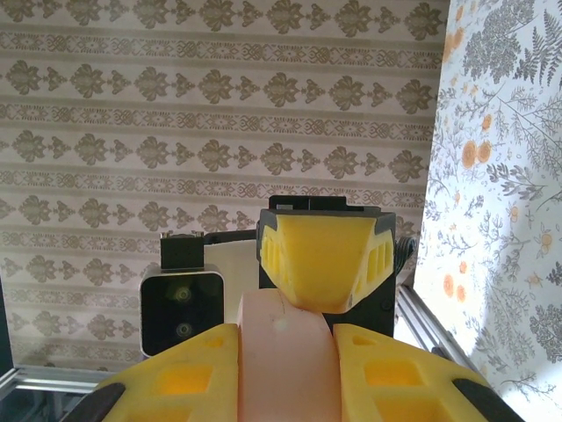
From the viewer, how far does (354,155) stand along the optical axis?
72.5 cm

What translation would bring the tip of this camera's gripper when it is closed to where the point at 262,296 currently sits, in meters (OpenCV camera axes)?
(-0.007, -0.010, 0.010)

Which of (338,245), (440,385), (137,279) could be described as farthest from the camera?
(137,279)

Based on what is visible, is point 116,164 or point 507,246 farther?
point 116,164

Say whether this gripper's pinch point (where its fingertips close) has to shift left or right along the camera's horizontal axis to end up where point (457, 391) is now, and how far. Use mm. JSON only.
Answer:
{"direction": "right", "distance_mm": 29}

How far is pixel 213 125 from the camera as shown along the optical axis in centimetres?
72.5

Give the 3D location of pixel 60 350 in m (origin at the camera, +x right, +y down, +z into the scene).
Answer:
(-0.559, 0.349, 0.847)

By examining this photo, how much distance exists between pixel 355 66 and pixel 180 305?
2.118 feet

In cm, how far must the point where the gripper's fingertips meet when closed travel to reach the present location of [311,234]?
3.1

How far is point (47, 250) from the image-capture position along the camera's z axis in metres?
0.790

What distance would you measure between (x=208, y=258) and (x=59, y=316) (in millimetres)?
837

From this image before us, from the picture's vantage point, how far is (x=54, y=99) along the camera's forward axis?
0.723 meters

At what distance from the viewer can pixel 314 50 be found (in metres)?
0.689

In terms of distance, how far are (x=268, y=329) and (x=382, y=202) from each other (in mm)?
691

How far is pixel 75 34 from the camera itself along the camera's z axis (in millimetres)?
699

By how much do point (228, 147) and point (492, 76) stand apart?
48.7 cm

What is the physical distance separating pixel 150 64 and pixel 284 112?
296 millimetres

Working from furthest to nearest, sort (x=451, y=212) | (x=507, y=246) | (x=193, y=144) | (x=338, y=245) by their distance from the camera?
(x=193, y=144) > (x=451, y=212) > (x=507, y=246) > (x=338, y=245)

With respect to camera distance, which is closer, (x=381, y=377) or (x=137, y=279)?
(x=381, y=377)

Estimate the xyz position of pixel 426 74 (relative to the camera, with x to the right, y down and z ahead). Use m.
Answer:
(0.288, -0.275, 0.687)

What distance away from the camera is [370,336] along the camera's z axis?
82 mm

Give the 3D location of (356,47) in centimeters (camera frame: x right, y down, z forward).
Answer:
(14.6, -32.8, 68.4)

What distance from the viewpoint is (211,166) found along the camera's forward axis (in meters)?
0.742

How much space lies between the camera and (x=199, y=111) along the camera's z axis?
72.0 centimetres

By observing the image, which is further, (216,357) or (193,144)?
(193,144)

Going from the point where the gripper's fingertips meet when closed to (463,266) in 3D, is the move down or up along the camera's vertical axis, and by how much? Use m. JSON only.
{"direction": "down", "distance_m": 0.046}

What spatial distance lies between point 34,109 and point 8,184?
7.11 inches
